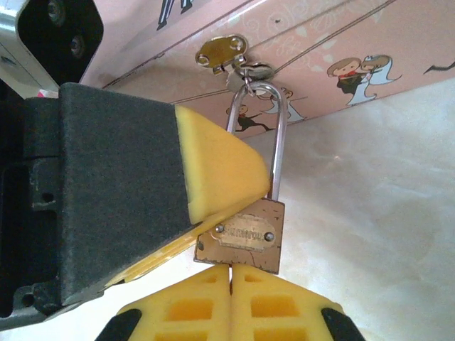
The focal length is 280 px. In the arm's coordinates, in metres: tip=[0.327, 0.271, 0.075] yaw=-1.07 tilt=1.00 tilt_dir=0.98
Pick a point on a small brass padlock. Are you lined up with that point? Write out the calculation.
Small brass padlock: pixel (242, 244)
Spot straight below the gripper: (229, 279)
Error right in the picture ≈ 0.005 m
Error up in the picture ≈ 0.011 m
Picture right, in the arm's axes = (cos(yaw), sin(yaw)) = (cos(-1.07), sin(-1.07)) = (0.480, -0.877)
Picture up, in the arm's axes = (-sin(yaw), cos(yaw)) = (0.877, 0.480)
Move = error right · picture right + error up · picture up = 0.005 · (0.480, -0.877) + 0.011 · (0.877, 0.480) = (0.012, 0.001) m
Goal = tip + move = (0.327, 0.271) + (0.012, 0.001) = (0.339, 0.272) m
Distance to move = √(0.012² + 0.001²) = 0.012 m
Lined up (within 0.02 m)? 0.012 < 0.02, so yes
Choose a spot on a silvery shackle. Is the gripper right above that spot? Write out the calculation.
Silvery shackle: pixel (279, 136)
Spot straight below the gripper: (229, 279)
Error right in the picture ≈ 0.017 m
Error up in the picture ≈ 0.054 m
Picture right, in the arm's axes = (cos(yaw), sin(yaw)) = (cos(-1.07), sin(-1.07)) = (0.480, -0.877)
Picture up, in the arm's axes = (-sin(yaw), cos(yaw)) = (0.877, 0.480)
Move = error right · picture right + error up · picture up = 0.017 · (0.480, -0.877) + 0.054 · (0.877, 0.480) = (0.056, 0.011) m
Goal = tip + move = (0.327, 0.271) + (0.056, 0.011) = (0.383, 0.282) m
Distance to move = √(0.056² + 0.011²) = 0.057 m
Lined up (within 0.02 m)? 0.057 ≥ 0.02, so no
